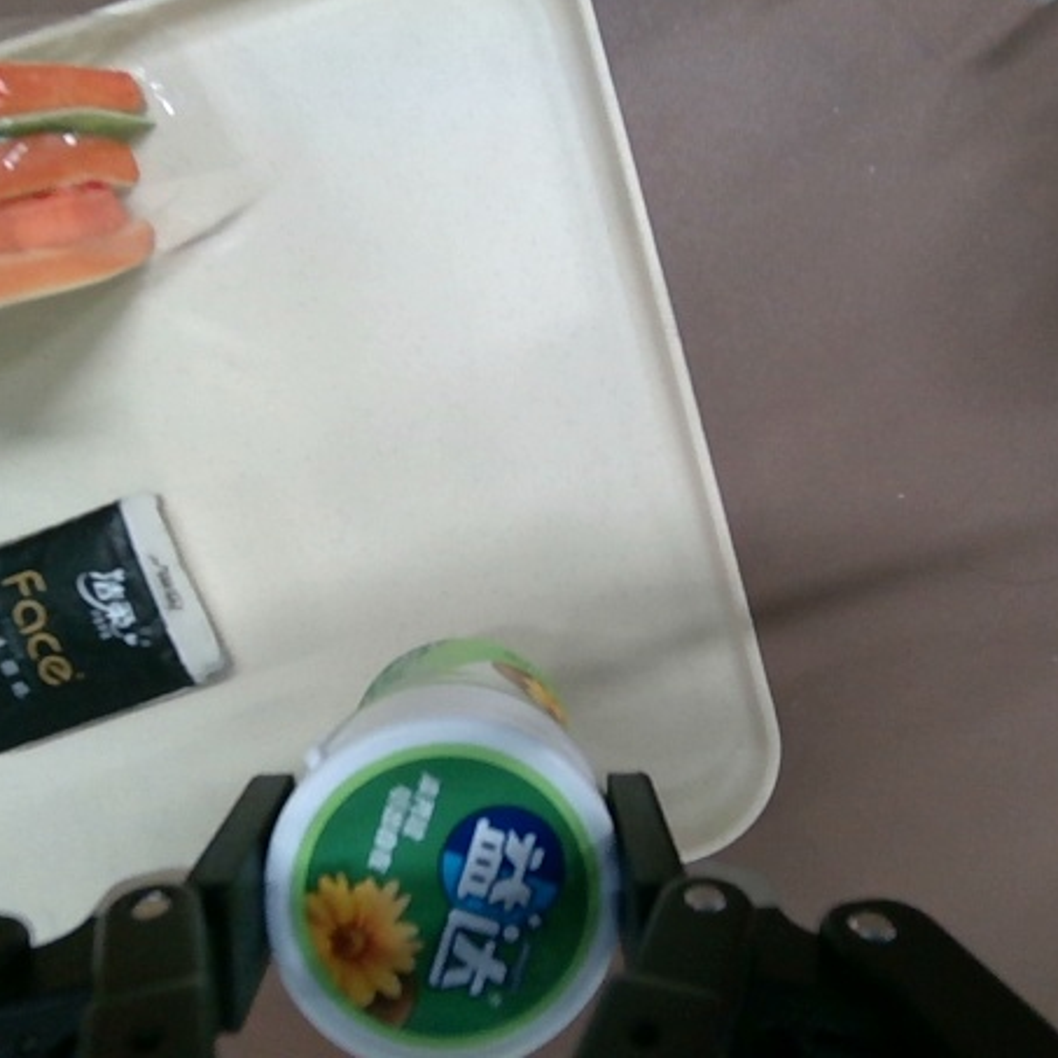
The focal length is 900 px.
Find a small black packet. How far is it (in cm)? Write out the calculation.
Location: (50, 631)
Edge pixels: (23, 538), (90, 721)
Apparent span = √((90 − 23)² + (721 − 538)²) = 195 px
Physical span ≈ 5.2 cm
Distance = focal length × physical span ÷ apparent span = 900 × 5.2 ÷ 195 = 24.0 cm
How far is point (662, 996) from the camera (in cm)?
8.2
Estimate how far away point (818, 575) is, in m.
0.258
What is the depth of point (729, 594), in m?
0.258
